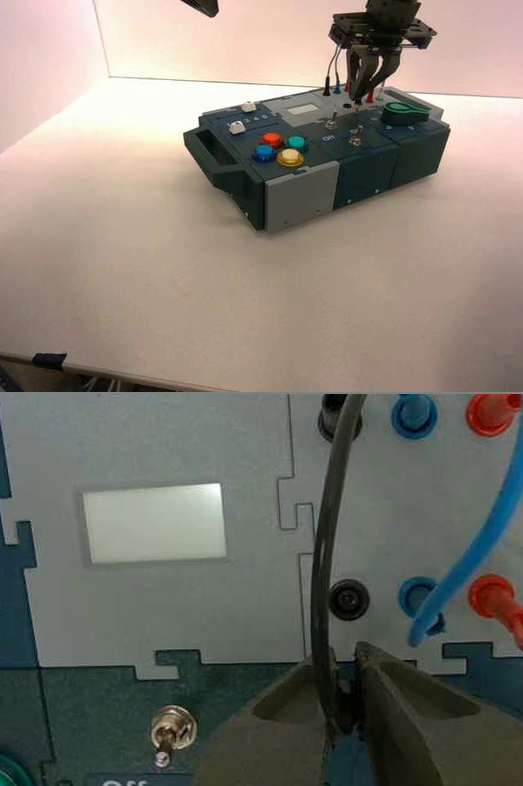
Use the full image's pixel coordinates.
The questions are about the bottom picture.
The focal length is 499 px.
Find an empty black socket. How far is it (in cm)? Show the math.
Location: (348, 601)
Opposite edges: (349, 580), (349, 621)
Span in the image = 621 - 580 = 41 px
Actual span ≈ 1.4 cm
Depth = focal length · actual span / span in the image = 499 · 1.4 / 41 = 17.0 cm
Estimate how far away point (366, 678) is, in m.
0.118
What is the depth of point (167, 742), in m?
0.173
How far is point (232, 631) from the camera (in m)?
0.172
